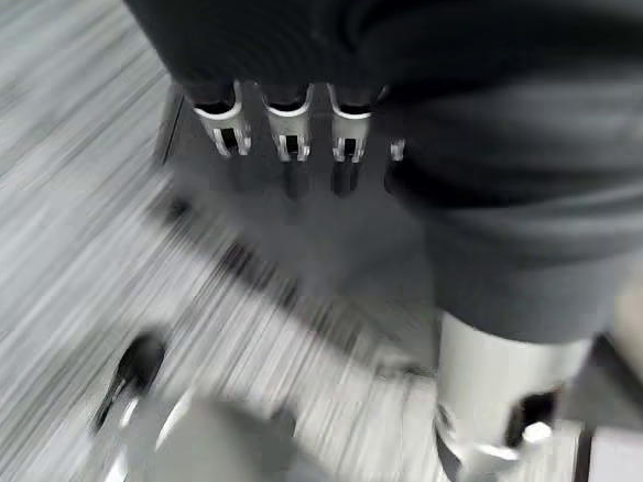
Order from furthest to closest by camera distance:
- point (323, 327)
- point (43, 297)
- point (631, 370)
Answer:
point (323, 327) > point (43, 297) > point (631, 370)

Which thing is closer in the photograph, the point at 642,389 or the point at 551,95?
the point at 551,95

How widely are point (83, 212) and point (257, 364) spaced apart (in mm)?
416

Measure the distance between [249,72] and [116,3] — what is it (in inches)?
33.72

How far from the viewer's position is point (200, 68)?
75 mm

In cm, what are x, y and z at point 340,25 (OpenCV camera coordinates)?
(0.3, -3.2, 5.4)

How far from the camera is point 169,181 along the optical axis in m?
0.697

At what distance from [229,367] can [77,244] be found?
0.339m

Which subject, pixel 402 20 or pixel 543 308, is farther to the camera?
pixel 543 308

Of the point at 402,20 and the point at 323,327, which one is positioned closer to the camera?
the point at 402,20

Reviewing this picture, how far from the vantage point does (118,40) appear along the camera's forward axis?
70.0 centimetres

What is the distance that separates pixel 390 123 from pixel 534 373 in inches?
3.40

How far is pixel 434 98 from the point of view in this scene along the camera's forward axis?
0.067 m

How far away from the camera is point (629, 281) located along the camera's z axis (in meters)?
0.082

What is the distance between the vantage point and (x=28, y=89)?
0.619 m

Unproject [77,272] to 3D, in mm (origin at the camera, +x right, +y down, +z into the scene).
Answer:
(-407, 54, 601)

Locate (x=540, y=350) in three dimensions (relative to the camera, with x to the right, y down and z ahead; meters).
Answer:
(0.063, 0.032, 0.095)

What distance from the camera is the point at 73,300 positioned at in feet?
1.938

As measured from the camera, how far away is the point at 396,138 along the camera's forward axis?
85mm

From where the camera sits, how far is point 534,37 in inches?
1.94

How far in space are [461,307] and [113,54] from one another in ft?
2.675

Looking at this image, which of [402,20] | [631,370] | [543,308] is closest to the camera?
[402,20]

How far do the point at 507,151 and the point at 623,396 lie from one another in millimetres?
598
